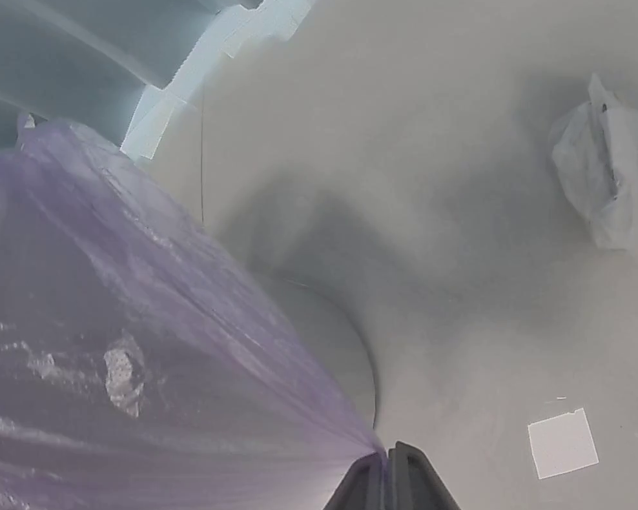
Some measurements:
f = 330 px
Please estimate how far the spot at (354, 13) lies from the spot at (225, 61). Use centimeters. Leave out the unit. 24.7
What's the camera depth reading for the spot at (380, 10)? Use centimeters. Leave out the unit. 34.6
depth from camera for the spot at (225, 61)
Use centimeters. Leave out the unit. 52.1
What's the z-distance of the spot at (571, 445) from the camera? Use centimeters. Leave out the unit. 15.3
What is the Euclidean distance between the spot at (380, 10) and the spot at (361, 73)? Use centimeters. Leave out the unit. 10.0
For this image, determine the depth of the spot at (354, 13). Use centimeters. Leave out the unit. 37.1
